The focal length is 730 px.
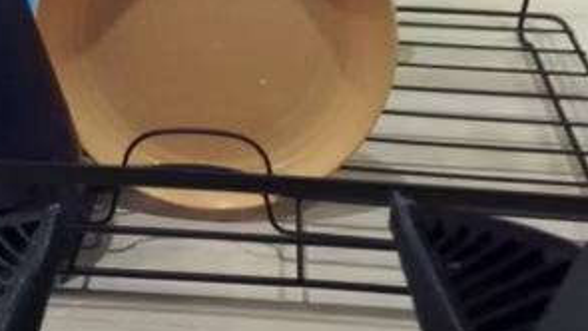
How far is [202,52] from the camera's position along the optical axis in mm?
366

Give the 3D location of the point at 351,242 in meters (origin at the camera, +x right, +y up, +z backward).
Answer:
(0.024, -0.032, -0.312)

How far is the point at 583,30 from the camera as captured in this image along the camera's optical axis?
0.574m

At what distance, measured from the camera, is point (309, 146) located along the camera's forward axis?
38.2 centimetres

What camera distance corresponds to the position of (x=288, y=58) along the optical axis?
0.369 meters

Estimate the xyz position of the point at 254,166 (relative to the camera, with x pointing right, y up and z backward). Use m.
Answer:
(-0.022, 0.000, -0.384)

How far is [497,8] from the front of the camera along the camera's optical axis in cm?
58.7

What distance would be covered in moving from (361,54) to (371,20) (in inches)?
0.76

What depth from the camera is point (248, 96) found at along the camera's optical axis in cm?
37.5

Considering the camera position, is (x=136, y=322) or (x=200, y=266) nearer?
(x=136, y=322)

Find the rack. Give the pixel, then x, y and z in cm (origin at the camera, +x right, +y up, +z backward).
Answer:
(529, 80), at (15.8, 5.8, -51.5)

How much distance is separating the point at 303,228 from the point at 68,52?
0.153m

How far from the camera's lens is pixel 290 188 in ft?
0.923

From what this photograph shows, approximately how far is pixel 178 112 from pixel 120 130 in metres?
0.032

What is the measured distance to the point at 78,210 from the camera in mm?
348

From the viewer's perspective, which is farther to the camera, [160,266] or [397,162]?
[397,162]

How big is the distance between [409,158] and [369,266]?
0.092 metres
